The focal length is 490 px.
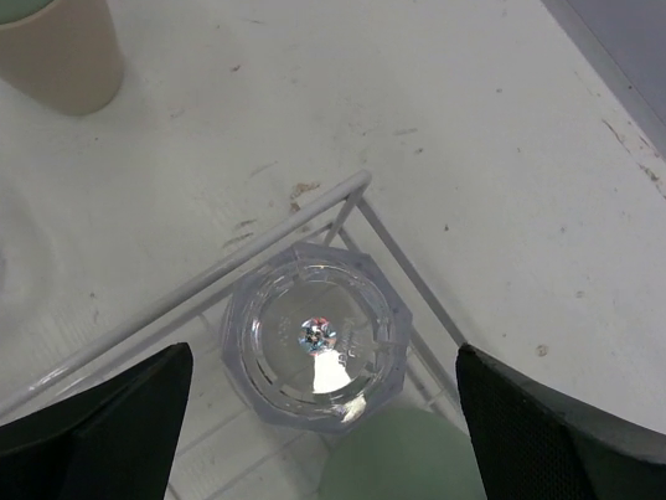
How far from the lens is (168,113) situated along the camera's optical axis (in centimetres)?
30.3

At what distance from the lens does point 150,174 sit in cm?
29.7

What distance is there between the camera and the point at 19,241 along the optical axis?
280 mm

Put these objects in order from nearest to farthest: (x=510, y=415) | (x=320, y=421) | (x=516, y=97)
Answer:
1. (x=510, y=415)
2. (x=320, y=421)
3. (x=516, y=97)

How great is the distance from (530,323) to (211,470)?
0.22 metres

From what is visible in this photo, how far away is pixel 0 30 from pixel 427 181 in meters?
0.24

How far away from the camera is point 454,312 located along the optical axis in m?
0.32

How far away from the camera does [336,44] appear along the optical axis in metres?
0.33

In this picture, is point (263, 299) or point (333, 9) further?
point (333, 9)

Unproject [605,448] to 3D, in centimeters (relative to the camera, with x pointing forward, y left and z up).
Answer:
(6.6, -3.7, -2.7)

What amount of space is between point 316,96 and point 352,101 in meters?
0.02

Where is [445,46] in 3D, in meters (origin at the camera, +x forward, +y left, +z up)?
(0.339, -0.078, 0.140)

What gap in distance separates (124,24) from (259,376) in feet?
0.84

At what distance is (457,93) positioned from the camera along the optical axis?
1.100 ft

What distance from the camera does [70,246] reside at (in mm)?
284

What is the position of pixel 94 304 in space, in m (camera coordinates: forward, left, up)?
(0.282, 0.140, -0.032)

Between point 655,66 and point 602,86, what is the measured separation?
50 mm

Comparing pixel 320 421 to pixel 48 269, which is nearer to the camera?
pixel 320 421

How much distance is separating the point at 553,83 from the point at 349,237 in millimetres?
186

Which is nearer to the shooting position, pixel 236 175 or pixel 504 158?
pixel 236 175

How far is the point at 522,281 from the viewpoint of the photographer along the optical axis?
1.066ft

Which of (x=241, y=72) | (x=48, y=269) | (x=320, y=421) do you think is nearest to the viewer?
(x=320, y=421)

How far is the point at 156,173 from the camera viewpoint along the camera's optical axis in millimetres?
297
